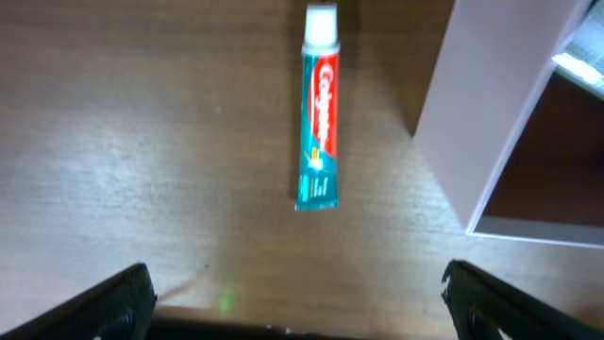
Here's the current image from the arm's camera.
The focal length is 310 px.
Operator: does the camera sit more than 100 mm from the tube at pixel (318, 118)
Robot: Yes
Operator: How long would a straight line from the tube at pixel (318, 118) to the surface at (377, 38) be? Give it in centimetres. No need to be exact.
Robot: About 6 cm
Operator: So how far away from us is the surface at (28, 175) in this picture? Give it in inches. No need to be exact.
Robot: About 10 in
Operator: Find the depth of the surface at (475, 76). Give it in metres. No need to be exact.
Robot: About 0.14 m
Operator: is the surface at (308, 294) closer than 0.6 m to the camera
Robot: Yes
